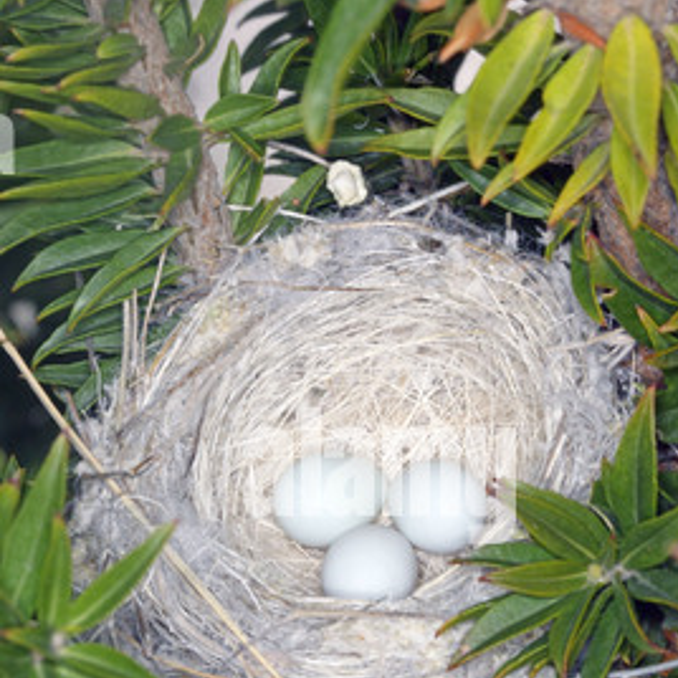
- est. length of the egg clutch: 4 cm.
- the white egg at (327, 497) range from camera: 33 cm.
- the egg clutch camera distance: 33 cm.
